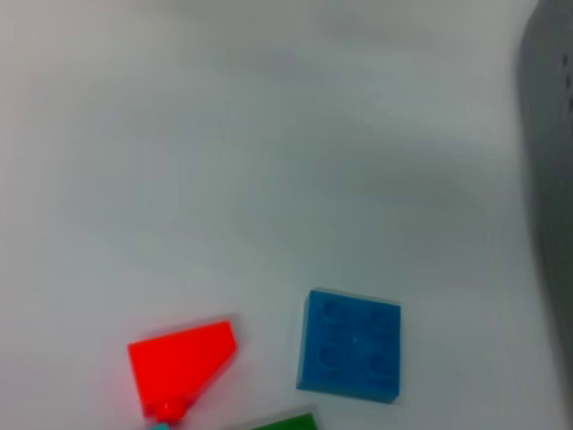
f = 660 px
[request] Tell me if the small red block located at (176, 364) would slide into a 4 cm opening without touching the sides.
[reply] Yep.
